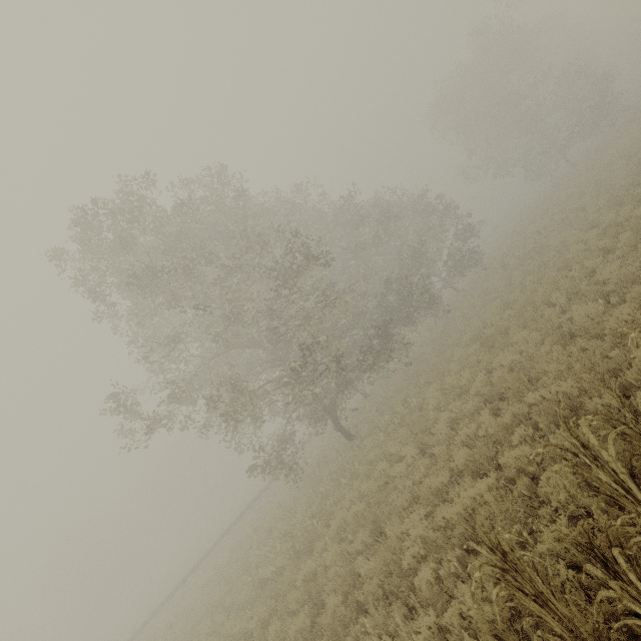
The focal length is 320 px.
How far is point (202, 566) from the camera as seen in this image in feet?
74.9

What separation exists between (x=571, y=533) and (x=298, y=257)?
74.2 ft

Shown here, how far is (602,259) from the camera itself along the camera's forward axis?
1073 centimetres

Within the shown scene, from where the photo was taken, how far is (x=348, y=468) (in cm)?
1411

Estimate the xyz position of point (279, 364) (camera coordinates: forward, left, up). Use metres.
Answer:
(18.27, 2.31, -2.48)

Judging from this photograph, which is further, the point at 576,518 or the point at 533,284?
the point at 533,284

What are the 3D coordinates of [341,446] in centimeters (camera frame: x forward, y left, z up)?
(1858, -119, -729)

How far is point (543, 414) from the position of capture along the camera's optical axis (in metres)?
6.37

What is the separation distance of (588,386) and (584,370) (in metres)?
0.45

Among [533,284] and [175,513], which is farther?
[175,513]

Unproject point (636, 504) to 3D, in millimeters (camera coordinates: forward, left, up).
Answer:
(3471, -3422, -1990)

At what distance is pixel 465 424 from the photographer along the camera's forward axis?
8992 mm

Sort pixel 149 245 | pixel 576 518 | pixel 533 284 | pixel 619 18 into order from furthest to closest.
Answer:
pixel 619 18
pixel 149 245
pixel 533 284
pixel 576 518

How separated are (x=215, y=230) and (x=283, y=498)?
16.6 meters

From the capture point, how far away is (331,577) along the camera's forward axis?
8148mm

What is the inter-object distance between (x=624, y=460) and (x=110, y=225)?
17495 millimetres

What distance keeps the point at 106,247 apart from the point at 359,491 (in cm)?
1428

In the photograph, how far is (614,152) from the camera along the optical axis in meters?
23.0

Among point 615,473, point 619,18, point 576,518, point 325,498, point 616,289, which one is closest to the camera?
point 615,473

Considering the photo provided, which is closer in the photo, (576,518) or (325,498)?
(576,518)
